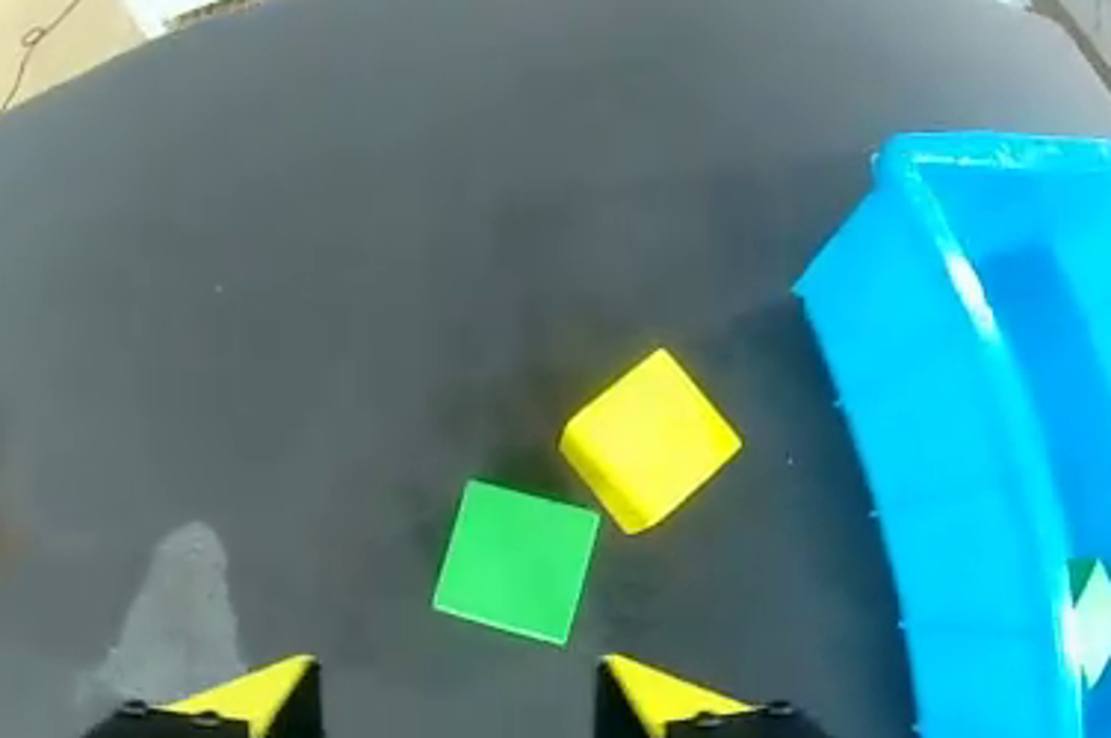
Counting pixel rows from the top of the image, which of the yellow cube near (645, 435) or the green cube near (521, 562) has the higher row index?

the green cube

Starting a slow upward pan at the bottom of the picture, which would a viewer see before the other: the yellow cube near (645, 435) or the green cube near (521, 562)?

the green cube

